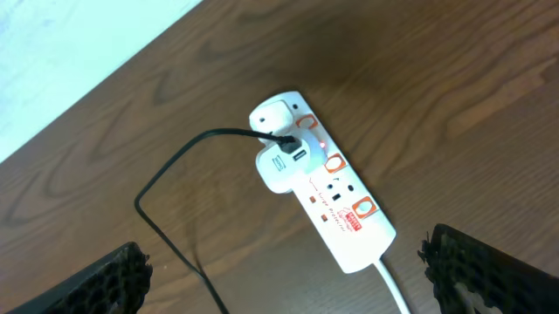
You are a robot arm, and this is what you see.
Please identify which of the spot at pixel x=347, y=234 and the spot at pixel x=76, y=181 is nearest the camera.
spot at pixel x=347, y=234
What is the distance between the camera and the spot at pixel x=389, y=158? (Unit: centimeters) No need to be exact. Leave out the unit.
31
Of the spot at pixel x=196, y=79 and the spot at pixel x=342, y=180, which has the smaller depth?
spot at pixel x=342, y=180
Camera distance of the spot at pixel x=461, y=261? (Unit: centimeters) No need to be exact. Leave out the unit.
7
What's the camera's distance to the spot at pixel x=24, y=152? (Unit: centimeters) No need to be exact. Leave out the unit.
47
need distance the spot at pixel x=196, y=79 to the spot at pixel x=24, y=152
(Unit: centimeters) No need to be exact. Leave out the unit.
34
